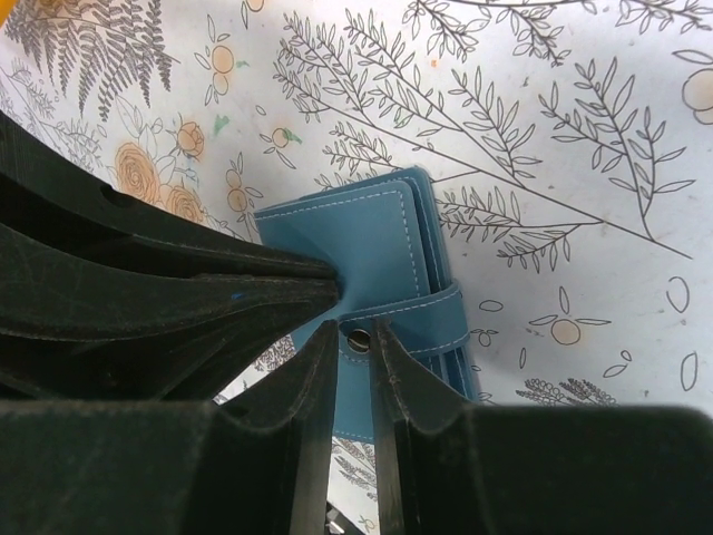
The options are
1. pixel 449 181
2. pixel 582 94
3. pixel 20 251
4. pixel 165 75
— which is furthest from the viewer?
pixel 165 75

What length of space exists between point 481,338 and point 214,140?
0.486 ft

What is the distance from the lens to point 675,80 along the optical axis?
11.0 cm

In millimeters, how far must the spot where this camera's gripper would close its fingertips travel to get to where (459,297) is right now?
40

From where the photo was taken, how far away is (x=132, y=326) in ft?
0.31

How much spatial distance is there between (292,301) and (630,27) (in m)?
0.12

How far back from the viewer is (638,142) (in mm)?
117

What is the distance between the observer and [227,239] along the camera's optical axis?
0.453 ft

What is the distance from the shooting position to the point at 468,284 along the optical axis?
158 millimetres

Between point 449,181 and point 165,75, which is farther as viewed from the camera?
point 165,75

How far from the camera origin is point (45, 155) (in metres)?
0.10

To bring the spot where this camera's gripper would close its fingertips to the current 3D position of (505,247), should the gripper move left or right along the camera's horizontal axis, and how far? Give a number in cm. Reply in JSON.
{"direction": "right", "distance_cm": 5.1}

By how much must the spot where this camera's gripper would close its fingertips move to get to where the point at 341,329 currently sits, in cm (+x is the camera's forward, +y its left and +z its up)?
(1.6, 0.4, -0.2)

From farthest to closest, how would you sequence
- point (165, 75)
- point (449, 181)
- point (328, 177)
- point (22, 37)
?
point (22, 37), point (165, 75), point (328, 177), point (449, 181)

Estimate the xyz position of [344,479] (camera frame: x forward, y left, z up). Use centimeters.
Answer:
(23.3, 0.7, -11.1)

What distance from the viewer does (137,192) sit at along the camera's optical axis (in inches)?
9.85

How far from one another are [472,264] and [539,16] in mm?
77

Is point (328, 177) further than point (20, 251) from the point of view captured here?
Yes

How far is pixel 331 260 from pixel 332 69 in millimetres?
70

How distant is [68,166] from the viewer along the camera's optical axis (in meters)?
0.11

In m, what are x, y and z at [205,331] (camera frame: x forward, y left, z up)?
(0.133, 0.046, -0.018)

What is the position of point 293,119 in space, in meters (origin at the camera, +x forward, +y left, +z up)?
(0.176, 0.026, 0.061)

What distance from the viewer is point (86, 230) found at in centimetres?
10.7

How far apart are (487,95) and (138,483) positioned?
13.7 centimetres

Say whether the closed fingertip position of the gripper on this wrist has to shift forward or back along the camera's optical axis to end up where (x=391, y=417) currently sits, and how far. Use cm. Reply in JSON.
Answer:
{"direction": "back", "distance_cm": 7.7}

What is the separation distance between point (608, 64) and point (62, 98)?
0.949 feet
